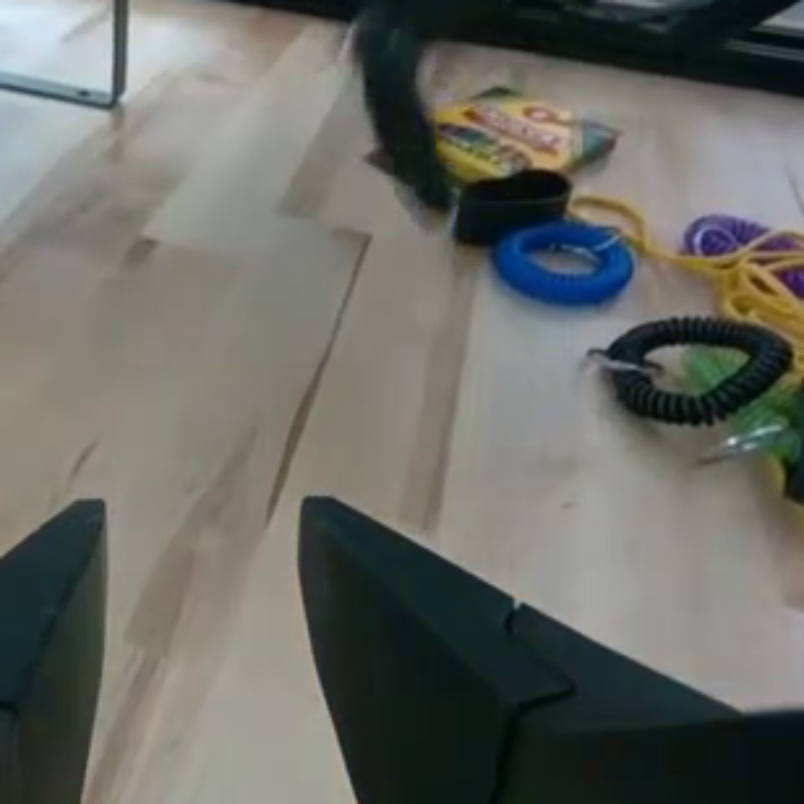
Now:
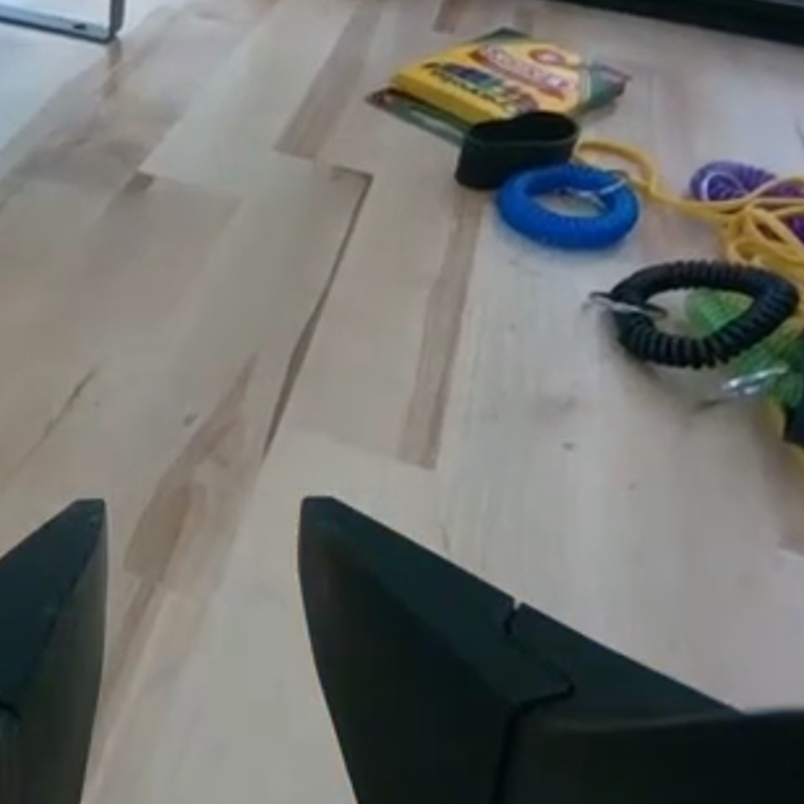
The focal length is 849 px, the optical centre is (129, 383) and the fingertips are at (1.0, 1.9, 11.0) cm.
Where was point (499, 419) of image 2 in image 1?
[500, 480]
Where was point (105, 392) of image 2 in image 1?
[110, 460]
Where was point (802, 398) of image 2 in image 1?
[801, 454]
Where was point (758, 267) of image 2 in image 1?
[752, 323]
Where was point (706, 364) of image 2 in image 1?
[704, 421]
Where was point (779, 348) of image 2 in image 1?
[776, 404]
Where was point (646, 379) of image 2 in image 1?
[644, 437]
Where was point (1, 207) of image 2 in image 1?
[7, 276]
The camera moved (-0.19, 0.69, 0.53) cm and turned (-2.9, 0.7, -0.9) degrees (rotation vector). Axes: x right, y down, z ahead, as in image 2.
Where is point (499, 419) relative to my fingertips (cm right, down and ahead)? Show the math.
Match in image 1: (500, 480)
Lens distortion: small
With the camera's turn undone = (500, 480) rotated by (2.9, -0.7, 0.9) degrees = (485, 442)
Disparity in y = 442 - 419 = 23 px
Pixels from centre = 442 - 383 = 59 px
Depth = (focal length * move down - pixels from centre * move ahead) / disparity = (849 * 0.69 - 59 * 0.53) / 23 = (585.81 - 31.27) / 23 = 554.54 / 23 = 24.1 cm
Right of the camera = (x - centre x) * depth / focal length = (499 - 129) * 24.1 / 849 = 10.5 cm
Down from the camera = (y - centre y) * depth / focal length = (419 - 383) * 24.1 / 849 = 1.0 cm
Offset = (right, down, depth) - fingertips = (10.5, 1.0, 24.1) - (1.0, 1.9, 11.0) = (9.5, -0.9, 13.1) cm
Between the fingers? no
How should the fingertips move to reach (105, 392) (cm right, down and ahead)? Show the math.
Match in image 1: (110, 460)
Lens distortion: small
With the camera's turn undone = (110, 460) rotated by (2.9, -0.7, 0.9) degrees = (99, 416)
Disparity in y = 416 - 392 = 24 px
Pixels from centre = 416 - 383 = 33 px
Depth = (focal length * move down - pixels from centre * move ahead) / disparity = (849 * 0.69 - 33 * 0.53) / 24 = (585.81 - 17.49) / 24 = 568.32 / 24 = 23.7 cm
Right of the camera = (x - centre x) * depth / focal length = (105 - 129) * 23.7 / 849 = -0.7 cm
Down from the camera = (y - centre y) * depth / focal length = (392 - 383) * 23.7 / 849 = 0.3 cm
Offset = (right, down, depth) - fingertips = (-0.7, 0.3, 23.7) - (1.0, 1.9, 11.0) = (-1.7, -1.6, 12.7) cm
Between the fingers? no
